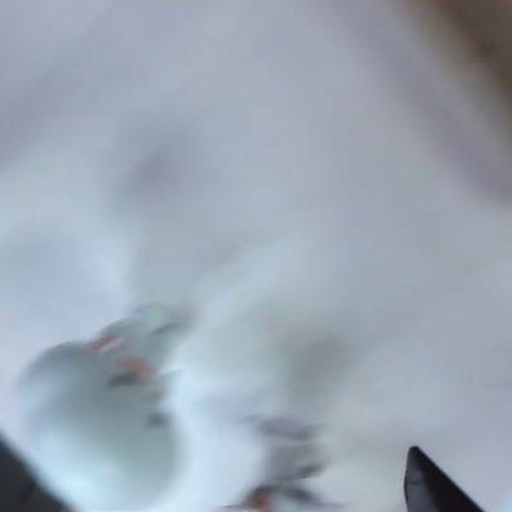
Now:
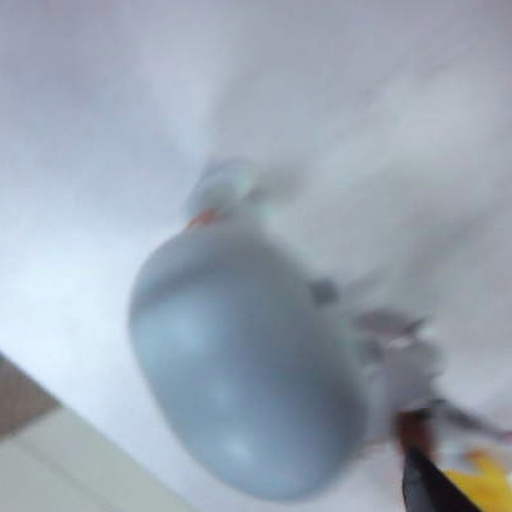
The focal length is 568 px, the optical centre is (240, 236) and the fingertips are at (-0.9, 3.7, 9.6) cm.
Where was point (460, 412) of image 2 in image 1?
[301, 488]
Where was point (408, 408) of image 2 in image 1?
[263, 484]
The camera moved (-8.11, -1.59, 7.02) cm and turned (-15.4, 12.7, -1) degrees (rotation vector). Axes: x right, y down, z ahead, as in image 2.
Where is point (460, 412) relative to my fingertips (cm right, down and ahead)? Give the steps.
Match in image 1: (301, 488)
Lens distortion: small
Without the rotation = (301, 488) rotated by (15.4, -12.7, 1) degrees = (171, 321)
Disparity in x = 171 - 460 = -289 px
Pixels from centre = 171 - 240 = -69 px
Depth = (focal length * move right - pixels from centre * move ahead) / disparity = (568 * (-8.11) - (-69) * 7.02) / (-289) = (-4606.48 - (-484.38)) / (-289) = -4122.1 / (-289) = 14.3 cm
Right of the camera = (x - centre x) * depth / focal length = (460 - 240) * 14.3 / 568 = 5.5 cm
Down from the camera = (y - centre y) * depth / focal length = (412 - 236) * 14.3 / 568 = 4.4 cm
Offset = (right, down, depth) - fingertips = (5.5, 4.4, 14.3) - (-0.9, 3.7, 9.6) = (6.4, 0.7, 4.7) cm
Between the fingers? no
